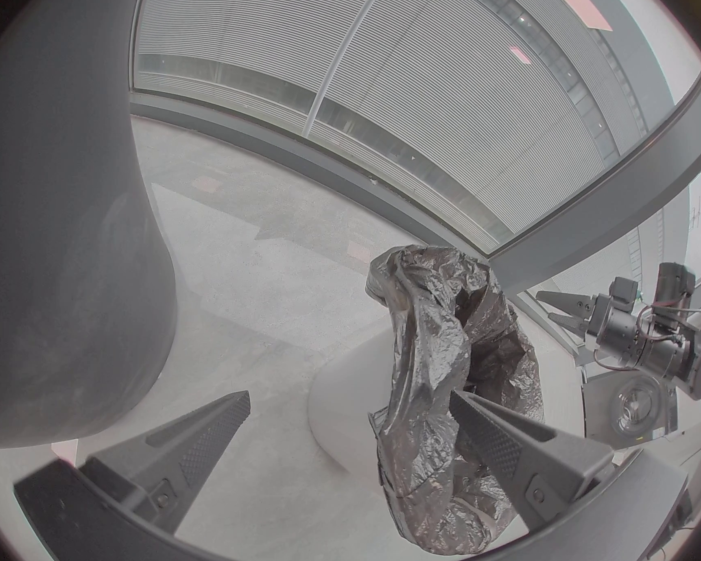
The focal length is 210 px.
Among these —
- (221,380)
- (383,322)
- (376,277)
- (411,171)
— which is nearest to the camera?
(376,277)

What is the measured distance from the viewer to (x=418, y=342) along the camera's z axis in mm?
99

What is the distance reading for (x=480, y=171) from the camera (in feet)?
1.563

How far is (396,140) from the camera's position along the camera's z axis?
1.530 ft

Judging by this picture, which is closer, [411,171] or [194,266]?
[194,266]

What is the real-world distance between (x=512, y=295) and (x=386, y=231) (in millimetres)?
462

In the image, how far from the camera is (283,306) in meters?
0.332

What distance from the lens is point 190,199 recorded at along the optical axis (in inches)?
12.84

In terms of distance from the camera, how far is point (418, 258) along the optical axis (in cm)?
16.0

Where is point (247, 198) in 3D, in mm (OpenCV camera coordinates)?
(-206, -167, 386)

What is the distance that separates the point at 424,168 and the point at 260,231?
1.440 feet

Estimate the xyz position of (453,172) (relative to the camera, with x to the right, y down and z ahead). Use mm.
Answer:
(272, -289, 499)

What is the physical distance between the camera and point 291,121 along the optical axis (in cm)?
45.7

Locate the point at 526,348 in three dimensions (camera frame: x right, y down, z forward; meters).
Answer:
(0.194, 0.073, 0.185)

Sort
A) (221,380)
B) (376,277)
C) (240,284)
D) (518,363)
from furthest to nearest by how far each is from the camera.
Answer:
(240,284) > (221,380) > (518,363) > (376,277)

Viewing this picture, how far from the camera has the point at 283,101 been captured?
417 millimetres

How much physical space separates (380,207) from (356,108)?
254 mm

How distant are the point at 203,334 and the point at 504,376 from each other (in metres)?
0.392

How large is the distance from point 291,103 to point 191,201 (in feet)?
1.106

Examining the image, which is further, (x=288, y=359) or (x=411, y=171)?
(x=411, y=171)

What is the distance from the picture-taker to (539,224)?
516 mm

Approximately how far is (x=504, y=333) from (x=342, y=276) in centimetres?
29.1

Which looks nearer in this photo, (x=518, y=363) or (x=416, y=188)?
(x=518, y=363)
